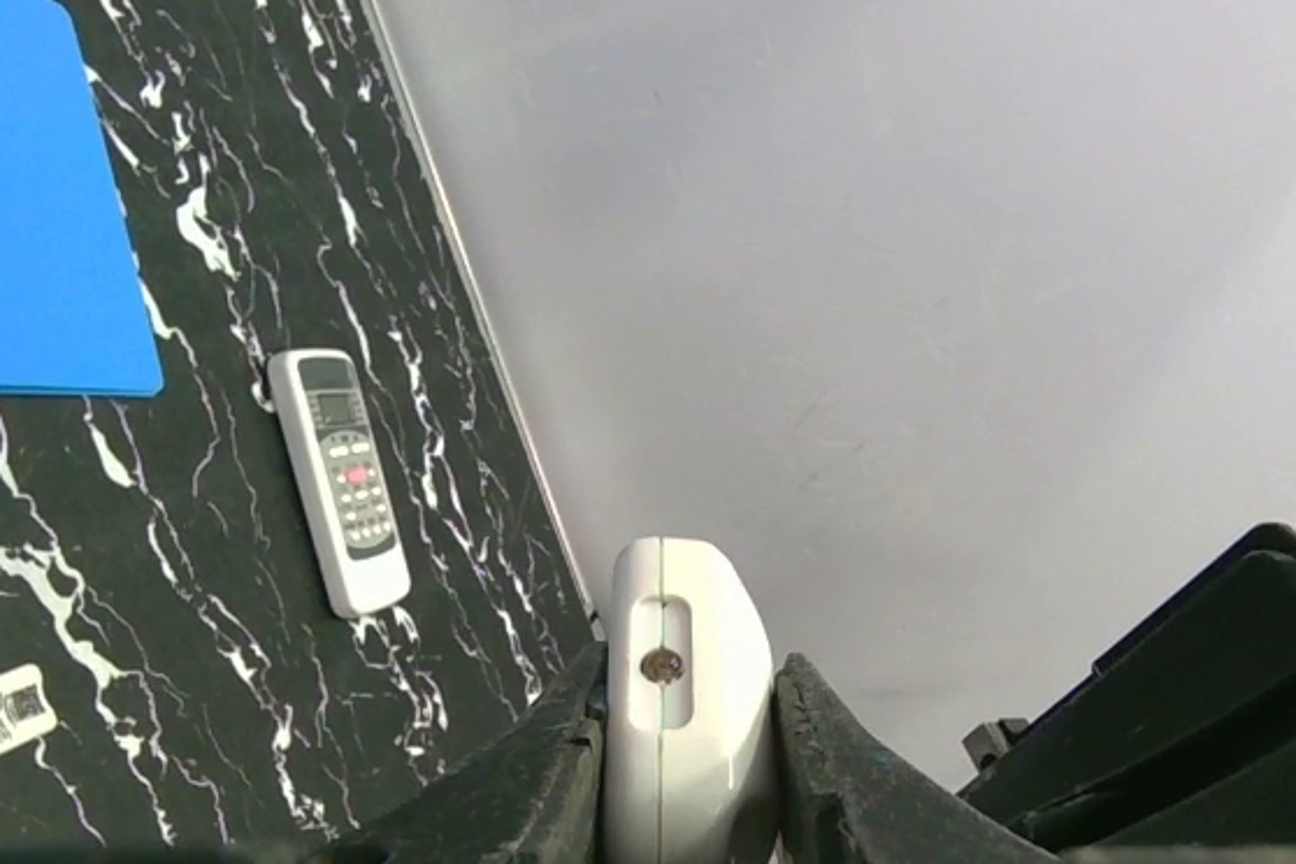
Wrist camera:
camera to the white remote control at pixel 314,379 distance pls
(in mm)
494 millimetres

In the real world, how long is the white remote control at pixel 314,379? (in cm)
13.5 centimetres

